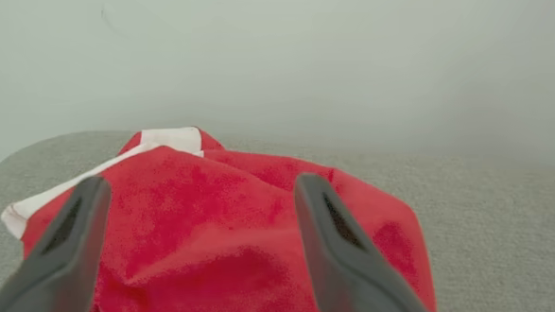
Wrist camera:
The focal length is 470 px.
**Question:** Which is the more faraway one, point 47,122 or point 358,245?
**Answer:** The farther one is point 47,122.

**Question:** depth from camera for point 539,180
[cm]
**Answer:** The depth is 29.6cm.

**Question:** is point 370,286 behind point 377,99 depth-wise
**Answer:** no

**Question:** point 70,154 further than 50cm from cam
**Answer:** no

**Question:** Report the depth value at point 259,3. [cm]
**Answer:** Looks like 44.0cm.

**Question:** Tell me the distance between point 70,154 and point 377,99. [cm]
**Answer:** About 33.5cm.

